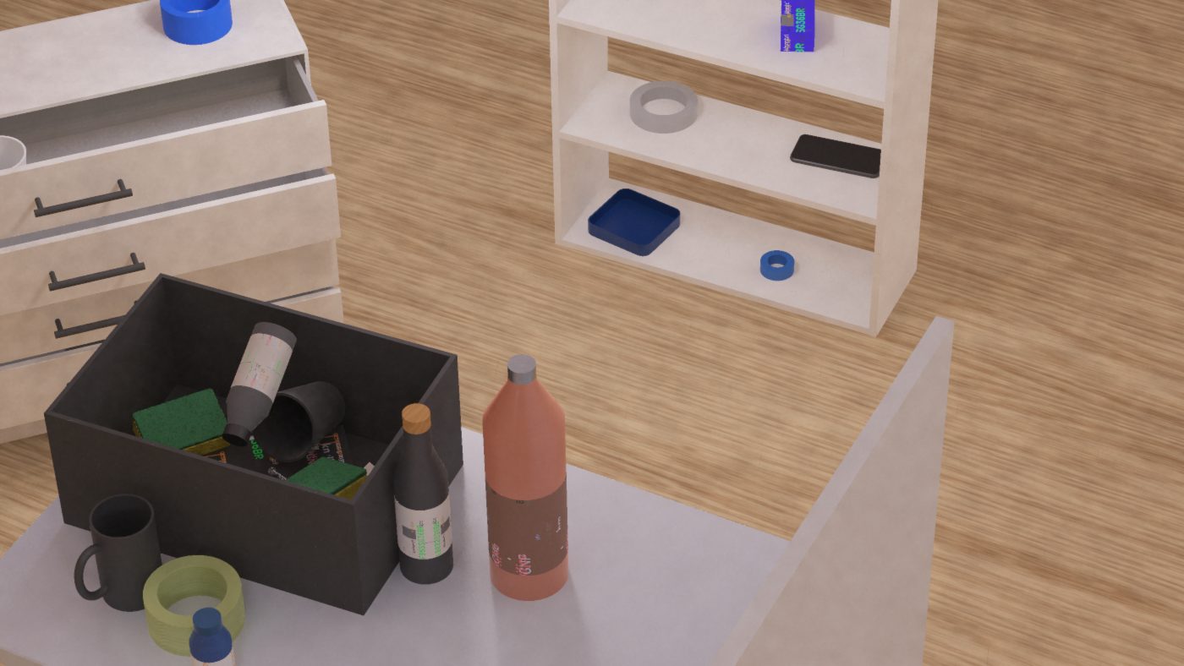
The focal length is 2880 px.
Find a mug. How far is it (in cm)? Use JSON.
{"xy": [121, 551], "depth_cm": 311.2}
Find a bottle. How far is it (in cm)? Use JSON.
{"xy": [211, 640], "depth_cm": 301.4}
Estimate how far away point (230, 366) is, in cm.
339.2
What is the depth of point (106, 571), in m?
3.140
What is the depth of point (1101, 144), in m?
4.933
